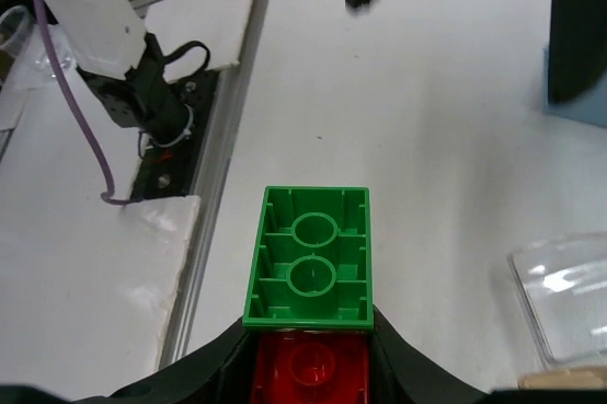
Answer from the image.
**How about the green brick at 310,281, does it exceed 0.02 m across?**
yes

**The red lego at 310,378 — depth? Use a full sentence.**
By my estimate, the red lego at 310,378 is 0.113 m from the camera.

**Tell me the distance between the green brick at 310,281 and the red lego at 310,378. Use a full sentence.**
The green brick at 310,281 and the red lego at 310,378 sit about 0.026 m from each other.

